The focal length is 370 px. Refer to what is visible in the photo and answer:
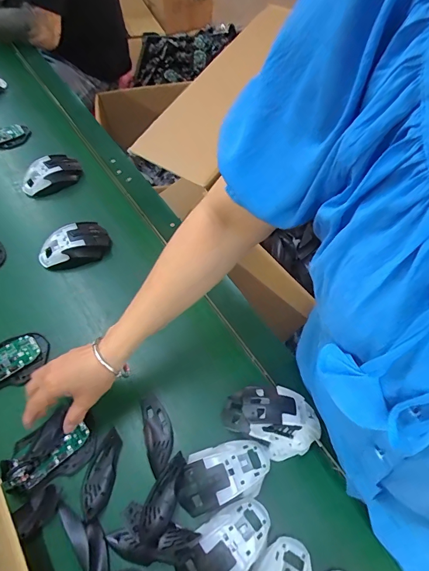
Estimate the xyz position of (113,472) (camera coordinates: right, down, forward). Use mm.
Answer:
(-122, 226, 441)

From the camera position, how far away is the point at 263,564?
387mm

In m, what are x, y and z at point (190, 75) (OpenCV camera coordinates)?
(-0.090, -0.783, 1.358)

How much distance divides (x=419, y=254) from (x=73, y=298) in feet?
1.720

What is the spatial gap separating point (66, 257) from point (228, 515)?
437mm

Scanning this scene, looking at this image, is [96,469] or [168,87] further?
[168,87]

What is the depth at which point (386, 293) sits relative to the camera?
196 mm

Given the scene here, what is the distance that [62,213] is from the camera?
67.6 centimetres

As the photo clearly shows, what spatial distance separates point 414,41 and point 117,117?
137.0 centimetres

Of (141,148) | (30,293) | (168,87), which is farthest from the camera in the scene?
(168,87)

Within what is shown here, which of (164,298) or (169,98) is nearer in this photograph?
(164,298)

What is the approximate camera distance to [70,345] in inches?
21.07

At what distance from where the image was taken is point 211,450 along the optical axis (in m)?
0.445

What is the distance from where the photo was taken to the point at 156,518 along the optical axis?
0.406 m

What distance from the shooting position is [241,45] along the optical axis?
0.774m

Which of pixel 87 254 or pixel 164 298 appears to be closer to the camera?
pixel 164 298

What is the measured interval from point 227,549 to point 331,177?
38.6 cm

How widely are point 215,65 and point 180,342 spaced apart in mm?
584

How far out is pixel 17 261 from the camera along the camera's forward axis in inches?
24.39

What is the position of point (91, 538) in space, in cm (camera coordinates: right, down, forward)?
(-13.8, 28.3, 40.8)

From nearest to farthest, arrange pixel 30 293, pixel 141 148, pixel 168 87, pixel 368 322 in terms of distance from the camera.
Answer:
1. pixel 368 322
2. pixel 30 293
3. pixel 141 148
4. pixel 168 87

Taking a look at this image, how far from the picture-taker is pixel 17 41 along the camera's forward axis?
1.014 metres

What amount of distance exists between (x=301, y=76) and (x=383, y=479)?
0.308 m
